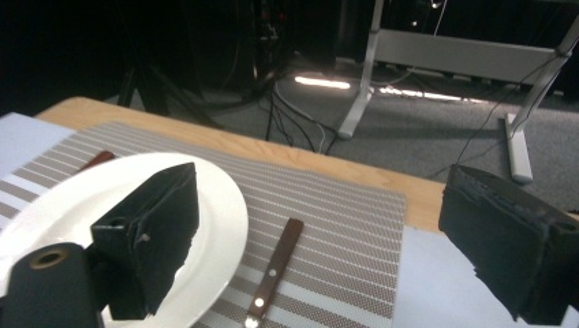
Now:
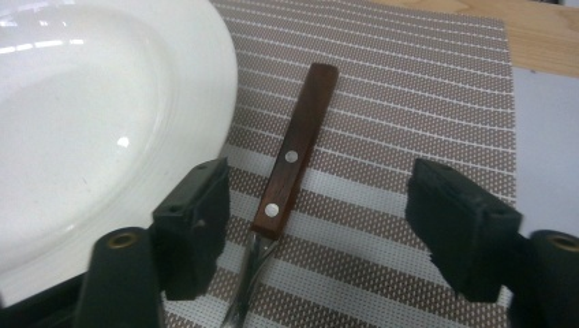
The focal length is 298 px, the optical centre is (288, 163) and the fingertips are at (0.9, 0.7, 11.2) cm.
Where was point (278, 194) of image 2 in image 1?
[263, 294]
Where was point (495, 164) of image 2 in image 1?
[385, 283]
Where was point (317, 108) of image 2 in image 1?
[290, 243]
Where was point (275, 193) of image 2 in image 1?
[261, 293]
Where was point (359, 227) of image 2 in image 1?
[307, 316]
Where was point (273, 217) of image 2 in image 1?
[260, 307]
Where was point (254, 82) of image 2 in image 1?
[256, 226]
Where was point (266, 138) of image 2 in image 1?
[260, 261]
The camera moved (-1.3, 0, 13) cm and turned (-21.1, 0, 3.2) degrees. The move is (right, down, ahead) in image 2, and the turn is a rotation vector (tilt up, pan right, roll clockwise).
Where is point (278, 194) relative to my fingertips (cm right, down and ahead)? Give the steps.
Match in image 1: (263, 294)
Lens distortion: small
With the camera's turn undone = (263, 294) rotated by (21.1, 0, -3.2) degrees = (269, 178)
Shift in y = 178 - 194 = -16 px
Pixels from centre = 178 - 163 = 15 px
Depth = (focal length * move down - pixels from centre * move ahead) / shift = (298 * 0 - 15 * 13) / (-16) = (0 - 195) / (-16) = -195 / (-16) = 12.2 cm
Right of the camera = (x - centre x) * depth / focal length = (278 - 288) * 12.2 / 298 = -0.4 cm
Down from the camera = (y - centre y) * depth / focal length = (194 - 163) * 12.2 / 298 = 1.3 cm
Offset = (right, down, depth) - fingertips = (-0.4, 1.3, 12.2) - (0.9, 0.7, 11.2) = (-1.3, 0.6, 1.0) cm
Between the fingers? maybe
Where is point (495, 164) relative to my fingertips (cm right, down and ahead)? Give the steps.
Match in image 1: (385, 283)
Lens distortion: small
With the camera's turn undone = (385, 283) rotated by (21.1, 0, -3.2) degrees = (381, 162)
Shift in x = 381 - 495 = -114 px
Pixels from centre = 381 - 288 = 93 px
Depth = (focal length * move right - pixels from centre * move ahead) / shift = (298 * (-1.3) - 93 * 13) / (-114) = (-387.4 - 1209) / (-114) = -1596.4 / (-114) = 14.0 cm
Right of the camera = (x - centre x) * depth / focal length = (495 - 288) * 14.0 / 298 = 9.7 cm
Down from the camera = (y - centre y) * depth / focal length = (164 - 163) * 14.0 / 298 = 0.0 cm
Offset = (right, down, depth) - fingertips = (9.7, 0.0, 14.0) - (0.9, 0.7, 11.2) = (8.8, -0.7, 2.8) cm
Between the fingers? no
